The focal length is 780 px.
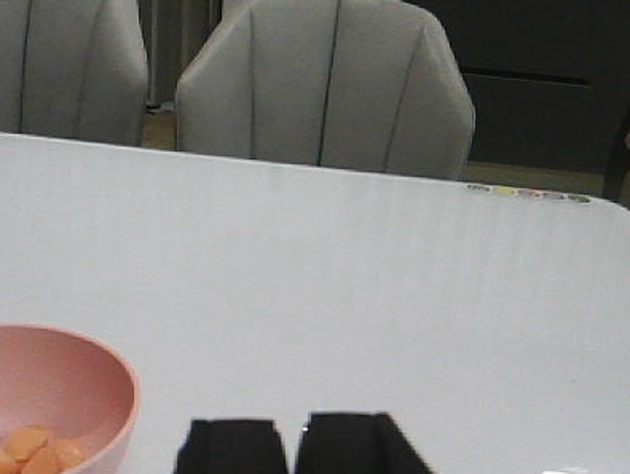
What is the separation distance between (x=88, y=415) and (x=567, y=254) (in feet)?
1.594

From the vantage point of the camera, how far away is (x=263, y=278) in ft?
2.019

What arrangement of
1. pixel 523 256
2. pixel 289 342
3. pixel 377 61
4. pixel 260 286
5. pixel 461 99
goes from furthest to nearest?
pixel 377 61
pixel 461 99
pixel 523 256
pixel 260 286
pixel 289 342

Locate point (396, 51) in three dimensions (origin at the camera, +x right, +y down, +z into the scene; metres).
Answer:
(0.125, -0.287, 1.240)

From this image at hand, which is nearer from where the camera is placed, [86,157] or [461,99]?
[86,157]

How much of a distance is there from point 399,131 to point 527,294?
0.633 meters

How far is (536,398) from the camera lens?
49.9cm

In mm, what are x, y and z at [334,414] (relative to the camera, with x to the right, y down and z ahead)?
(3, 27, 119)

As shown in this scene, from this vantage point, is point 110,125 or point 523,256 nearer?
point 523,256

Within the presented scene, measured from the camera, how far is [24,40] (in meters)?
1.301

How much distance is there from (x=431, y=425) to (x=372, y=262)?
0.223 m

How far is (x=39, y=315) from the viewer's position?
0.526m

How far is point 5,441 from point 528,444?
0.285 meters

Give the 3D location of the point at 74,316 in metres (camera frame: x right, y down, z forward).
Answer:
(-0.165, 0.055, 0.529)

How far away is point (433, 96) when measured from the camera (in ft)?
3.912

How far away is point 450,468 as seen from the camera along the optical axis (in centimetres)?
42.5

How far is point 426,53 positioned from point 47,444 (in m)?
0.966

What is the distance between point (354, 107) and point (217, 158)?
0.439 m

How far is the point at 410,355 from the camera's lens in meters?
0.532

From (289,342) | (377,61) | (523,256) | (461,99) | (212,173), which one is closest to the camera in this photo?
(289,342)

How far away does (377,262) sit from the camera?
26.17 inches

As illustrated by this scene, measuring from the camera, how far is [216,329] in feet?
1.752

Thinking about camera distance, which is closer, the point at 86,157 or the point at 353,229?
the point at 353,229
